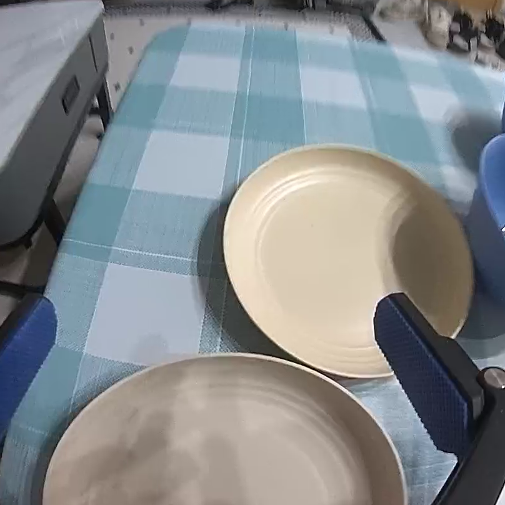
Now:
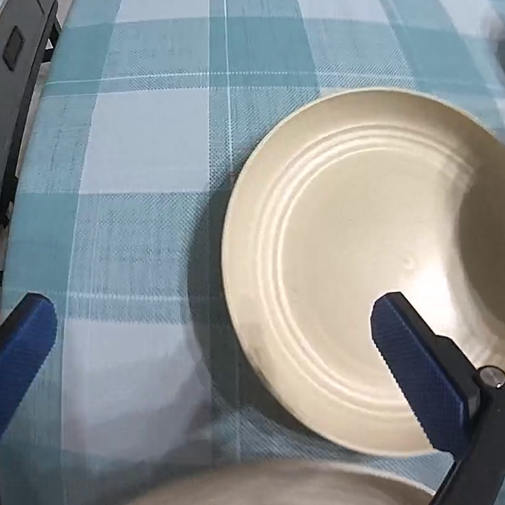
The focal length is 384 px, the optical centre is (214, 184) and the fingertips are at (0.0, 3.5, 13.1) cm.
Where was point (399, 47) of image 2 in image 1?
[369, 125]
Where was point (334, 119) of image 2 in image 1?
[310, 162]
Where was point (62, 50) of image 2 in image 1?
[128, 97]
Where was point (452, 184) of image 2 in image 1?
[393, 215]
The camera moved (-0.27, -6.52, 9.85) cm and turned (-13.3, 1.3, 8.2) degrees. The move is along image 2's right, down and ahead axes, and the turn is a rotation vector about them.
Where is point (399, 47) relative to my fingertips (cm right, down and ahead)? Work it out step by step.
Match in image 1: (369, 125)
Lens distortion: too large to triangulate
Depth ≈ 26.4 cm
Right of the camera ≈ 14.5 cm
Down from the camera ≈ -10.8 cm
From the fingertips = (right, down, depth) - fingertips = (14.5, -10.8, 26.4) - (0.0, 3.5, 13.1) = (14.5, -14.3, 13.3) cm
Is that point where the fingertips would close? no
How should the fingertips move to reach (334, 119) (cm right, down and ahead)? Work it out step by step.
Match in image 1: (310, 162)
Lens distortion: small
Without the rotation = (310, 162) rotated by (13.3, -1.3, -8.2) degrees = (294, 57)
Disparity in y = 57 - 119 = -62 px
Pixels from centre = 57 - 184 = -127 px
Depth = (focal length * move down - pixels from centre * move ahead) / disparity = (384 * (-6.52) - (-127) * 9.85) / (-62) = (-2503.68 - (-1250.95)) / (-62) = -1252.73 / (-62) = 20.2 cm
Right of the camera ≈ 6.6 cm
Down from the camera ≈ -3.6 cm
From the fingertips = (right, down, depth) - fingertips = (6.6, -3.6, 20.2) - (0.0, 3.5, 13.1) = (6.6, -7.1, 7.1) cm
Is that point where the fingertips would close? no
